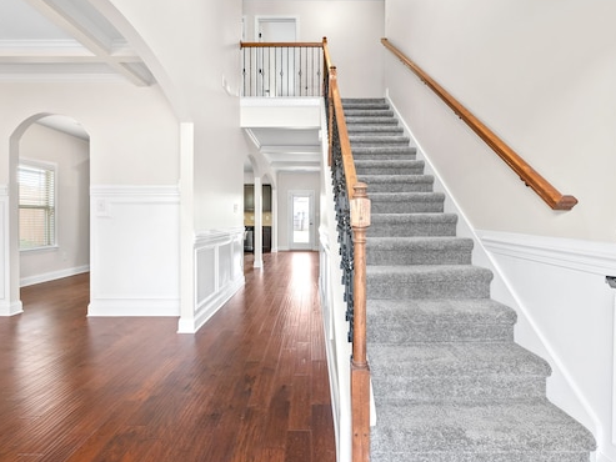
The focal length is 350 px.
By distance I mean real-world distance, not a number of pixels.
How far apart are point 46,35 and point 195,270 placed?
252cm

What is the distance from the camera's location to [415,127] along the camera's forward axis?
385cm

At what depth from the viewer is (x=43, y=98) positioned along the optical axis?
4.03m

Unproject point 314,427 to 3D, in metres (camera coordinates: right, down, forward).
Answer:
(0.03, 1.03, 1.88)

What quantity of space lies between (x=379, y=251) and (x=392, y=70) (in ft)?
12.2

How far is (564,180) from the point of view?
163cm

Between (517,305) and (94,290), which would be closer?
(517,305)

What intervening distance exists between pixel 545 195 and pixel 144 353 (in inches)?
118

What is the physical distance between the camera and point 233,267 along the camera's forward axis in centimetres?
519

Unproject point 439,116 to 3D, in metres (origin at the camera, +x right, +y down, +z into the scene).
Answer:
(1.17, -1.02, 3.12)

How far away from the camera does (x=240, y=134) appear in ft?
18.1

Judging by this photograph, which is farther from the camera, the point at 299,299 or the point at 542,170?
the point at 299,299

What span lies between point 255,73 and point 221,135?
315 cm

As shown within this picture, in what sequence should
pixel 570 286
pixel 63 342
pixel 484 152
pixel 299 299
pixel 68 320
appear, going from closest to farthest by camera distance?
pixel 570 286 < pixel 484 152 < pixel 63 342 < pixel 68 320 < pixel 299 299

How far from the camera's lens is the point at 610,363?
1.41 m

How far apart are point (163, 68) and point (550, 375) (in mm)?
3278

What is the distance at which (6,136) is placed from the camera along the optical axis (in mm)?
4074

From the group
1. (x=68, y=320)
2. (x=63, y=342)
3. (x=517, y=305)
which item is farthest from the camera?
(x=68, y=320)

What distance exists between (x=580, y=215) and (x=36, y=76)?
5.15m

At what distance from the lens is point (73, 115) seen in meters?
4.05

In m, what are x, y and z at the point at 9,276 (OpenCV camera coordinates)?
(-3.42, 0.52, 4.12)

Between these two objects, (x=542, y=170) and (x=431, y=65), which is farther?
(x=431, y=65)

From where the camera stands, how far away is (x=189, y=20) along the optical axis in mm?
3351
